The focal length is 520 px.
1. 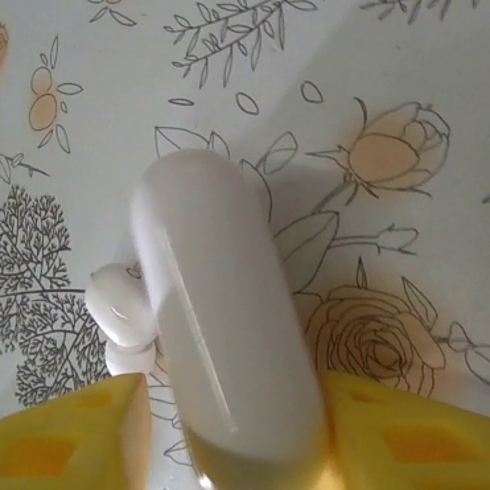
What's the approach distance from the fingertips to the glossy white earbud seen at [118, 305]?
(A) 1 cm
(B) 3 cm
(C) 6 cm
B
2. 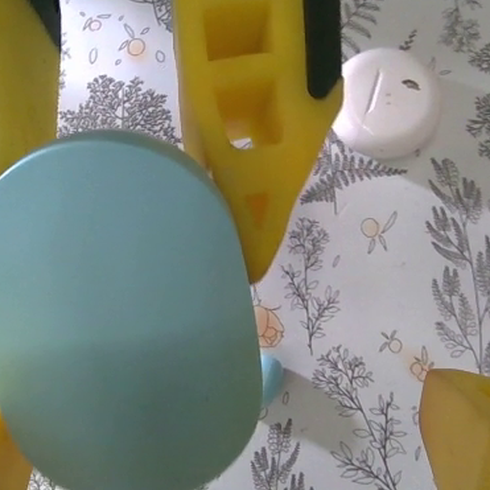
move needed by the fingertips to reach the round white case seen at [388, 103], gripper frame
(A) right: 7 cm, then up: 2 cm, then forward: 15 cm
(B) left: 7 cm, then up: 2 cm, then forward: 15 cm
A
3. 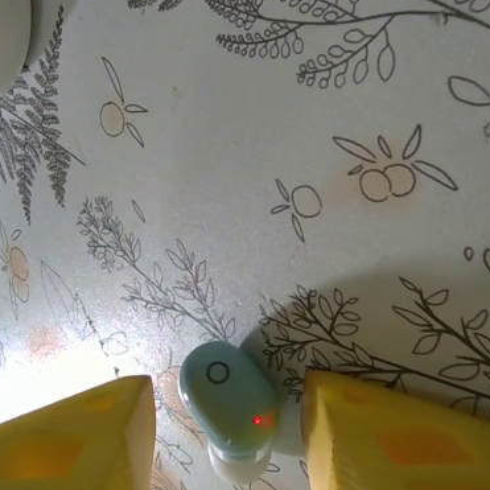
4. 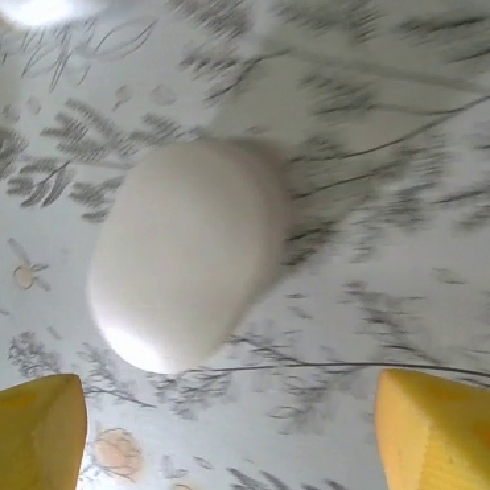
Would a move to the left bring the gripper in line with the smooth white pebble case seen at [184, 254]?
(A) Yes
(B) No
A
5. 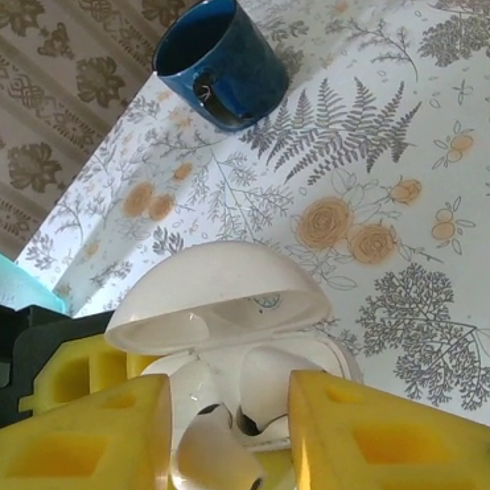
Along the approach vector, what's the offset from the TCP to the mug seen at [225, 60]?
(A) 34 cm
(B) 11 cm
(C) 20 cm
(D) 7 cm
A
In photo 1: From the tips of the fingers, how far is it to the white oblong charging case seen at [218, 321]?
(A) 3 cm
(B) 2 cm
B
